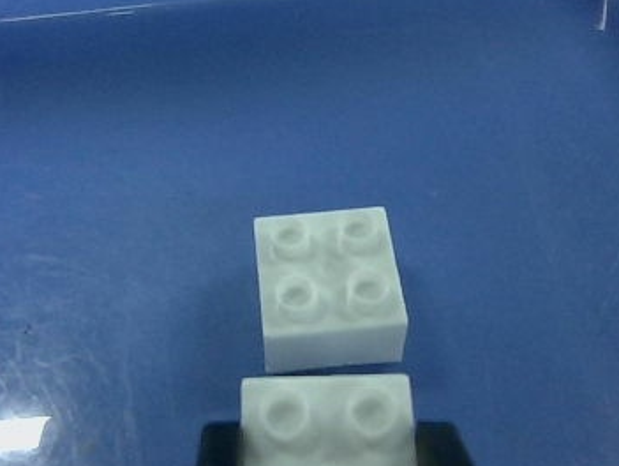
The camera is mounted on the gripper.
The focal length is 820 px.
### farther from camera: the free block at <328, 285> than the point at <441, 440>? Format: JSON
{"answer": true}

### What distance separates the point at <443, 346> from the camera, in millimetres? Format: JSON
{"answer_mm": 199}

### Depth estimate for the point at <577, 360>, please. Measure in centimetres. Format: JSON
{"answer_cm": 19.7}

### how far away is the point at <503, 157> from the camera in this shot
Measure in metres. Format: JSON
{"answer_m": 0.231}

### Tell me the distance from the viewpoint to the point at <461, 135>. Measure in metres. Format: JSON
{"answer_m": 0.236}

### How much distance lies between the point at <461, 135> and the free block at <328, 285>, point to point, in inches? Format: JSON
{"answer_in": 3.0}

